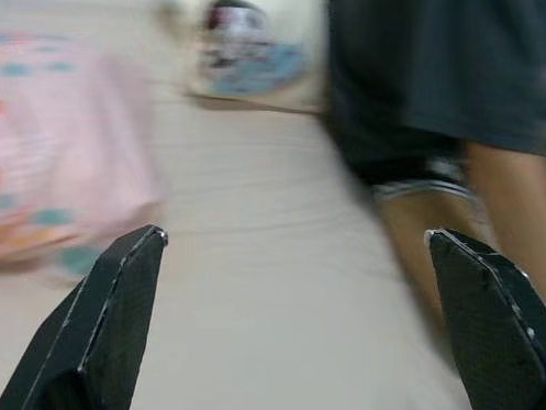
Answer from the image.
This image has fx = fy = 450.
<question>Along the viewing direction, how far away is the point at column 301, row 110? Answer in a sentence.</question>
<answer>It's roughly 83.0cm from the lens.</answer>
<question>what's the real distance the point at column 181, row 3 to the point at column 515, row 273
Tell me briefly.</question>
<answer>Somewhere around 81.6cm.</answer>
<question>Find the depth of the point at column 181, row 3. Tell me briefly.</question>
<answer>Maybe 78.1cm.</answer>
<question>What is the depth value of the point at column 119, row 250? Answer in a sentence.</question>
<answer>I'd say 9.1cm.</answer>
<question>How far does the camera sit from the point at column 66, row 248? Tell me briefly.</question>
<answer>Roughly 45.7cm.</answer>
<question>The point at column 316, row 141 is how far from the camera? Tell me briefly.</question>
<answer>79.7cm from the camera.</answer>
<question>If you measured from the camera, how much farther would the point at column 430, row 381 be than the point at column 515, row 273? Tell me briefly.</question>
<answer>43.1cm behind.</answer>
